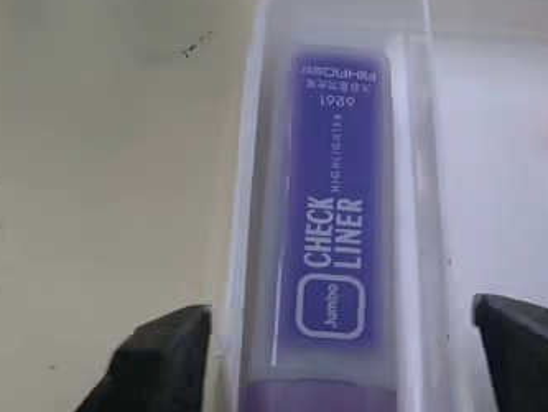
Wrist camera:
Seen from the camera, of the lavender marker @ (325, 355) and the spot at pixel (171, 269) the further one is the spot at pixel (171, 269).
The estimated depth of the spot at pixel (394, 182) from the camera is 139 millimetres.
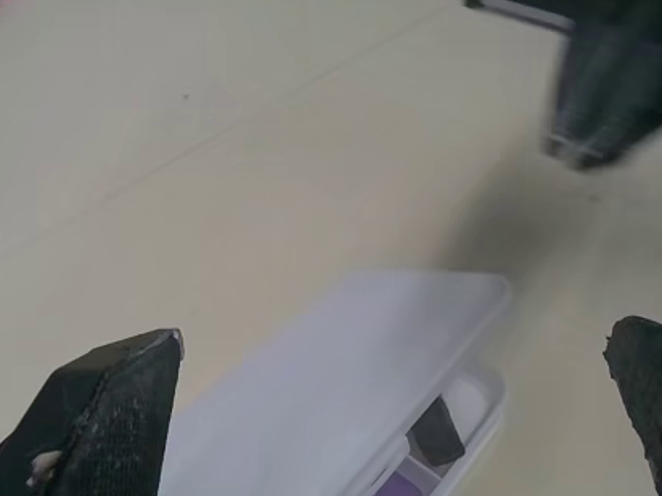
Seen from the camera, of the spot at pixel (108, 355) and the spot at pixel (44, 223) the further one is the spot at pixel (44, 223).
The estimated depth of the spot at pixel (145, 429) from the camera is 84 millimetres.
